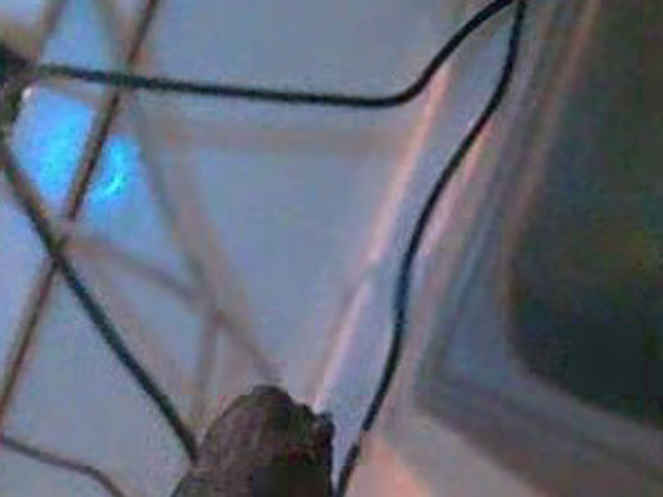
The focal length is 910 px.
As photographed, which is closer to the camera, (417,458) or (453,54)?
(417,458)

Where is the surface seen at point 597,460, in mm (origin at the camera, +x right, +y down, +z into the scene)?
(84, 67, 273)

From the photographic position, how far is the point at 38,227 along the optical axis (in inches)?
17.82

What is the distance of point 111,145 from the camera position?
50.8cm

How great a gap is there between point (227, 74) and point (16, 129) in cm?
11.3

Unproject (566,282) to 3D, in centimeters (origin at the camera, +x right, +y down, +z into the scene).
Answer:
(11.4, 1.7, 42.8)

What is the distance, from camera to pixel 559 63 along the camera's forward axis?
0.469 meters

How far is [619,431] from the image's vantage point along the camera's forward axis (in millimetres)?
269

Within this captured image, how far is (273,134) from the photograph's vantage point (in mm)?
526

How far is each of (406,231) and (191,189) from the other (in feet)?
0.407

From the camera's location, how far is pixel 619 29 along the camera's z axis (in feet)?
1.512

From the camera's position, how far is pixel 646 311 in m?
0.430

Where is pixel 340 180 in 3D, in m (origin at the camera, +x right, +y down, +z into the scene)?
(0.006, -0.038, 0.535)

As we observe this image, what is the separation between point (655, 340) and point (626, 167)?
9.1 centimetres

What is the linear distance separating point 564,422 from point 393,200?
253mm

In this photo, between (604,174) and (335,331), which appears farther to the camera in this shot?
(335,331)

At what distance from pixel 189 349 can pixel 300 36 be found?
0.186 metres

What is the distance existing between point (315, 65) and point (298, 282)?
0.404 ft

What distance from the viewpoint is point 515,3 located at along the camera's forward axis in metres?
0.532

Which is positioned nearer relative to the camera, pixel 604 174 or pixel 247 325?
pixel 604 174

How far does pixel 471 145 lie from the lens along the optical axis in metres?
0.529
